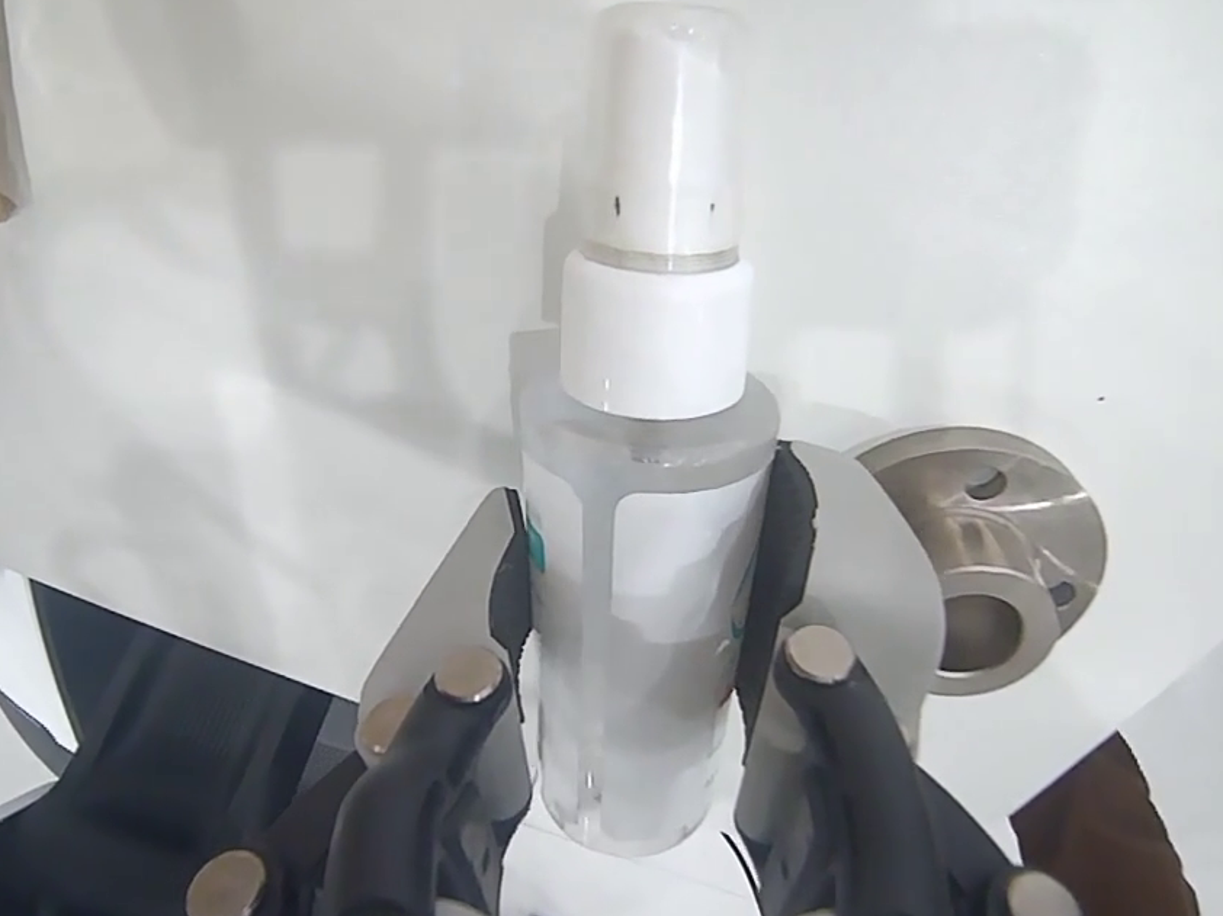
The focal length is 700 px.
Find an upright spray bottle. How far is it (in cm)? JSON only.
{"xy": [638, 667], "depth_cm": 11.1}
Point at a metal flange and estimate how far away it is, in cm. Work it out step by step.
Location: (979, 578)
Endpoints: (957, 426), (1038, 666)
Size in pixels = √((1038 − 957)² + (666 − 426)²) = 253 px
True size ≈ 4.4 cm
Distance from the camera = focal length × true size / size in pixels = 700 × 4.4 / 253 = 12.2 cm
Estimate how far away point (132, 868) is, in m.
0.551
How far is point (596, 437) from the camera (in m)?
0.096
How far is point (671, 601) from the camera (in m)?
0.105
